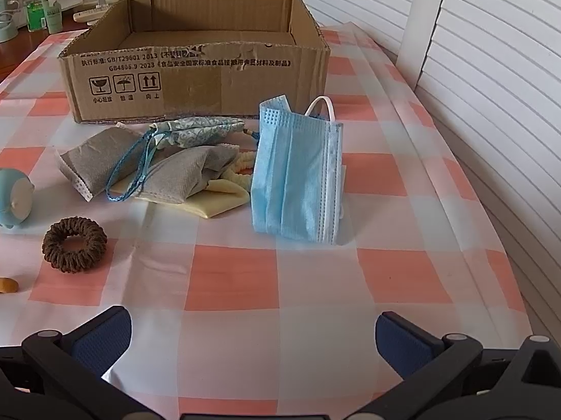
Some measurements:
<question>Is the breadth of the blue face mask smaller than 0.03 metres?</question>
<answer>no</answer>
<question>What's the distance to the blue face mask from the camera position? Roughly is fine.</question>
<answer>~0.26 metres</answer>
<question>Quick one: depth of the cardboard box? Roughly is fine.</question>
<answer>~0.31 metres</answer>
